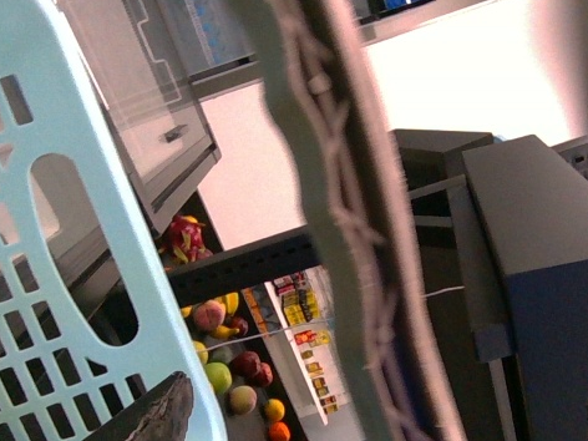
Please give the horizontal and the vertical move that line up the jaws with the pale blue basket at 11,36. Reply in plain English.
Approximately 17.9 cm left and 5.5 cm up.
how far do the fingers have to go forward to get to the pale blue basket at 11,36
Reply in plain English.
20.5 cm or so.
